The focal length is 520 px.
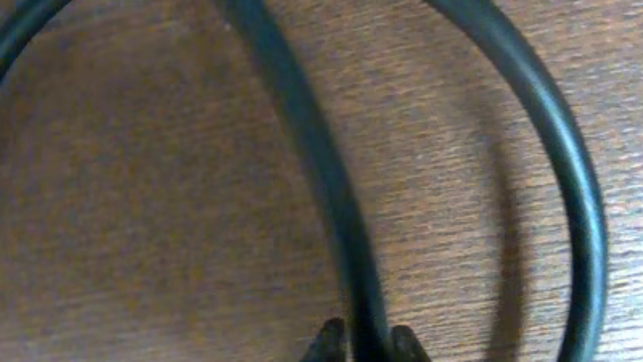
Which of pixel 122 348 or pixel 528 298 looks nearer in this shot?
pixel 528 298

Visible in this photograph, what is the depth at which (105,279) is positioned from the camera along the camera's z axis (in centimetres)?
12.5

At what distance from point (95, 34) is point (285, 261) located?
0.063 metres

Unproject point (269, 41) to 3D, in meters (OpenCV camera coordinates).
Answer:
(-0.010, -0.028, 0.104)

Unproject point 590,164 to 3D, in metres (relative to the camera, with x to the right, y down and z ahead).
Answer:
(0.050, -0.003, 0.092)

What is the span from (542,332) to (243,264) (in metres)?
0.065

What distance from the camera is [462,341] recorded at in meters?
0.108

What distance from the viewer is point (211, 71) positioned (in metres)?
0.110

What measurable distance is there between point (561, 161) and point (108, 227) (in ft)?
0.321

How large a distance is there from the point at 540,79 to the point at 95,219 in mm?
100

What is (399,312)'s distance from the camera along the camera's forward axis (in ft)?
0.362

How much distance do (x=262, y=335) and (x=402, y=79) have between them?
64 millimetres

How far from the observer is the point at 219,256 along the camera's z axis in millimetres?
118

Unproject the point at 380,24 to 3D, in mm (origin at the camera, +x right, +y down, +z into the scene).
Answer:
(12, -30, 100)

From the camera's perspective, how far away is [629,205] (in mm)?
95

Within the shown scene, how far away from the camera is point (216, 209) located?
11.6 centimetres

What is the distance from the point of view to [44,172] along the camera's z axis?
4.87 inches

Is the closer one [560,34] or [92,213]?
[560,34]

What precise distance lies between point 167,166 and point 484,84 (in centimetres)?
6.9

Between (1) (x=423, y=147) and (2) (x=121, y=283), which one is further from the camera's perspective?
(2) (x=121, y=283)

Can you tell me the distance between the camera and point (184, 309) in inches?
4.81
